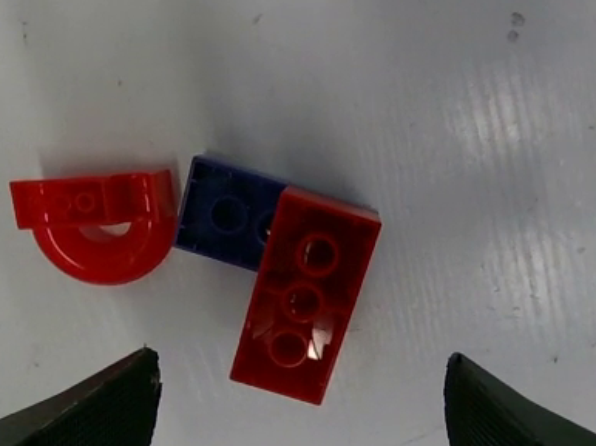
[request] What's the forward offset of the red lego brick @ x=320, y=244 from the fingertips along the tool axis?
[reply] About 5.0 cm
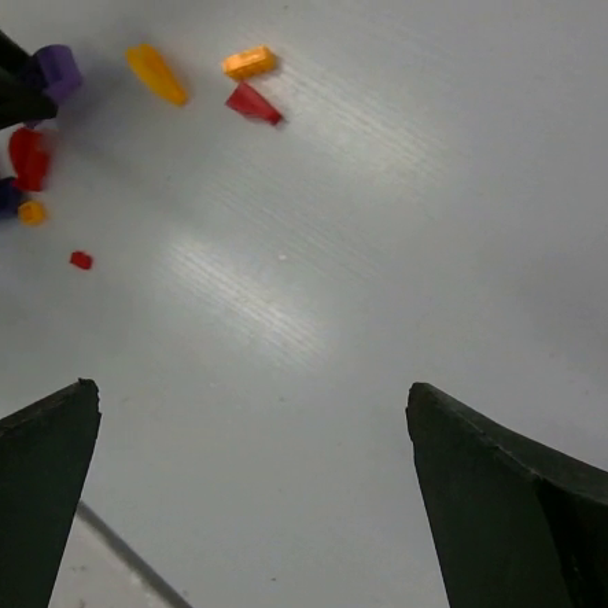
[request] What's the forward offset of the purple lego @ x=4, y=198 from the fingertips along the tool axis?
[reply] About 29.0 cm
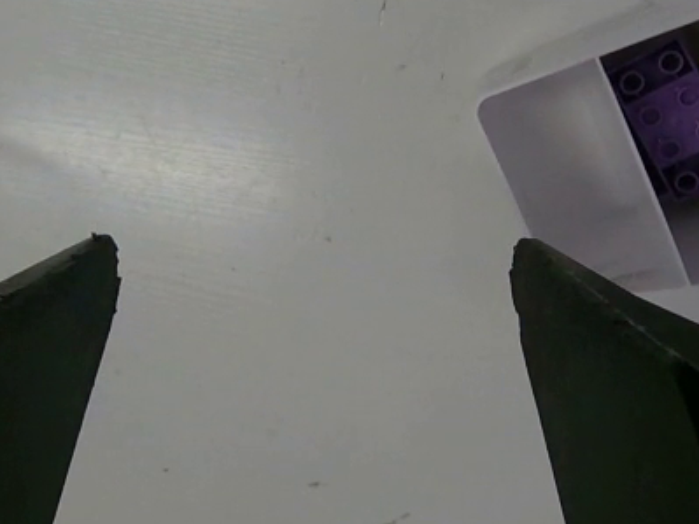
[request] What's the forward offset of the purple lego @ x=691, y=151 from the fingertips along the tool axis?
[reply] About 10.3 cm
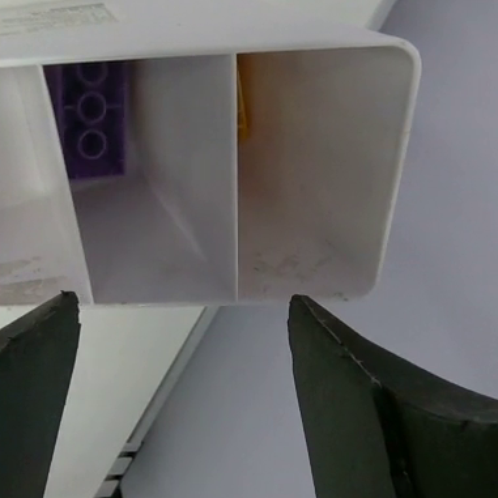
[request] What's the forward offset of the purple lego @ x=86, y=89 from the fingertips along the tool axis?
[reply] About 9.0 cm
